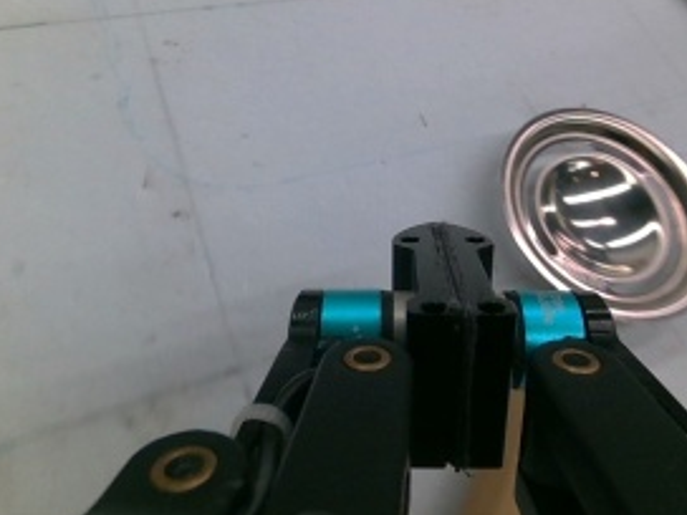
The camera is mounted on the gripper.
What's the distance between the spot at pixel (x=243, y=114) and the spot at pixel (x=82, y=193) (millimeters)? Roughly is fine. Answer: 54 millimetres
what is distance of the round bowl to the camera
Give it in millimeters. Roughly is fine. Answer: 178 millimetres
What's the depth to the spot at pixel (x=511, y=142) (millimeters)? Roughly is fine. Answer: 180 millimetres
